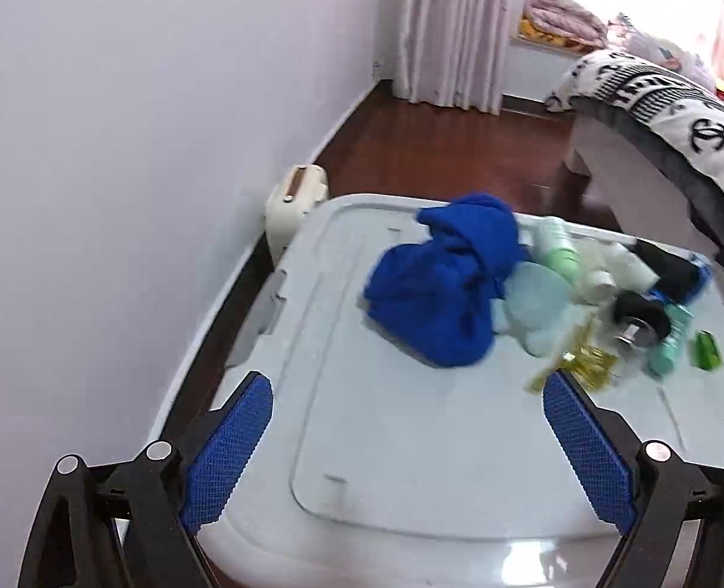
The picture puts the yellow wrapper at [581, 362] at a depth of 27.1 cm.
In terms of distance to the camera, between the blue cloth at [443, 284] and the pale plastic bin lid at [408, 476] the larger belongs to the blue cloth.
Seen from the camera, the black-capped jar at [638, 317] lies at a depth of 27.5 cm.
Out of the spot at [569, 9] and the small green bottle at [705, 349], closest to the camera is the small green bottle at [705, 349].
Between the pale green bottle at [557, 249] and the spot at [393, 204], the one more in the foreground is the pale green bottle at [557, 249].
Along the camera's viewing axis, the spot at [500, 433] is 24.1 cm out.
